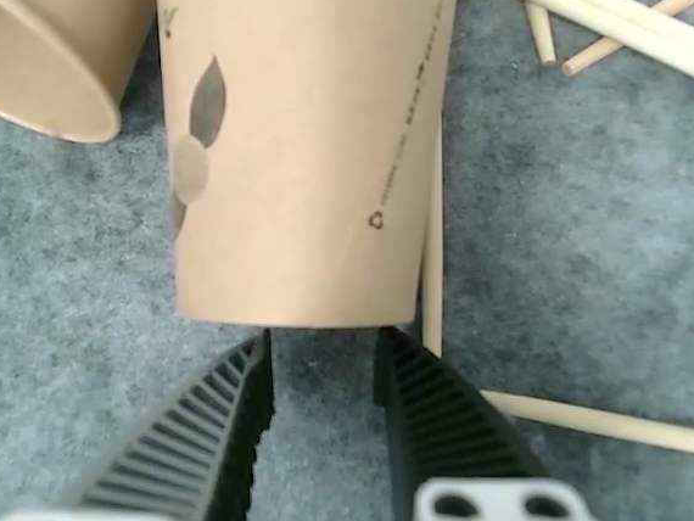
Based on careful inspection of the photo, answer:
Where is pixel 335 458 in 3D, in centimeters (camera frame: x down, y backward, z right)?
(4.6, -13.0, -0.3)

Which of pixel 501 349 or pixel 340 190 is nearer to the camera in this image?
pixel 340 190

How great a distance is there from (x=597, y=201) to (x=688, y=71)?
34 millimetres

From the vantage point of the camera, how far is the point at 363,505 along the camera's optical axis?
0.421ft

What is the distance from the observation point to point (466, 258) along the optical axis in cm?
13.1

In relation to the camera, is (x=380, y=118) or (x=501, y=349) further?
(x=501, y=349)

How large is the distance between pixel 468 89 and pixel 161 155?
0.08 m

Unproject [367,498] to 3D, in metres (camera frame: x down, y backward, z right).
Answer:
(0.054, -0.128, 0.004)

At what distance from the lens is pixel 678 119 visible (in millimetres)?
128

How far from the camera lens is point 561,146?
0.428 feet

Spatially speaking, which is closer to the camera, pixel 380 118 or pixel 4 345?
pixel 380 118

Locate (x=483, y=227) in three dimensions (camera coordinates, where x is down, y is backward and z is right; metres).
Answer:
(-0.008, -0.131, 0.032)

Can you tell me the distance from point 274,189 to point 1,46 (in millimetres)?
103

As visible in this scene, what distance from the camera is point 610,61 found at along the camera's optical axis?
131mm

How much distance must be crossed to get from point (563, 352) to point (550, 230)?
27mm

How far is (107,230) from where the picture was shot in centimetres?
13.8

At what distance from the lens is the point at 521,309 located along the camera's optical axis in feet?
0.42

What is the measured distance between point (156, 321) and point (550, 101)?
0.355 feet

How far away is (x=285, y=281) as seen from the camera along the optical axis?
0.09 m

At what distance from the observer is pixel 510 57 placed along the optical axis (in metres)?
0.13
